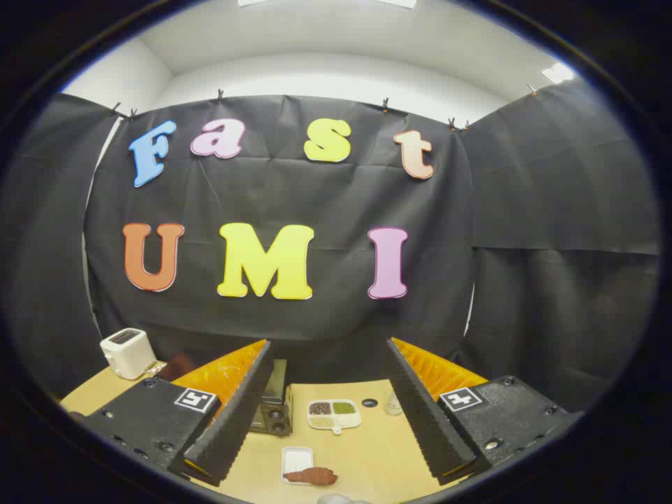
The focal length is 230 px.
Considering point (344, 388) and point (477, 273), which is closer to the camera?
point (344, 388)

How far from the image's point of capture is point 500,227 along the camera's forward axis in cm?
70.5

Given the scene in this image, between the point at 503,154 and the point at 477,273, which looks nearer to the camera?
the point at 503,154

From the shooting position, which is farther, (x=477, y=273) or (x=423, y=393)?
(x=477, y=273)

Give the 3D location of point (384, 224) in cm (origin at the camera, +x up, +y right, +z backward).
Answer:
(12.1, 18.5, -84.0)

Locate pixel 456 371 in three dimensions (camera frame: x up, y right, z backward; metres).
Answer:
(-0.071, 0.063, -0.089)

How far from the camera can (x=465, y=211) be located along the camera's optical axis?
2.820 feet

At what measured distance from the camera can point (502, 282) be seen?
69.9cm

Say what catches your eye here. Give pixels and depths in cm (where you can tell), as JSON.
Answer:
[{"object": "white slot toaster", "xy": [127, 353]}, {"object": "wooden table", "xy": [366, 455]}, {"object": "small white rectangular tray", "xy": [297, 460]}, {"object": "white divided dish", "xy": [334, 414], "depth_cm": 51.0}, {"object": "small clear container", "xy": [393, 404]}, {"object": "black cloth wall", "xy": [541, 231]}]

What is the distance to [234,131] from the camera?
74.8cm

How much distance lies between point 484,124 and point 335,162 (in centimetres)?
75.0

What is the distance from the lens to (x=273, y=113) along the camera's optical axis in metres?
0.772

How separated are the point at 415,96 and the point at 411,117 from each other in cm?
21.7

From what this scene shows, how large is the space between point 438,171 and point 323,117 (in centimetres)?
57.0

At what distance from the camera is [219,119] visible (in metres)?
0.735

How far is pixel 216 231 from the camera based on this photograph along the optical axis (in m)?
0.755

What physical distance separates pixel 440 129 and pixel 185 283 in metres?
1.380

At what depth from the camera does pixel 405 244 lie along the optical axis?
2.751 feet
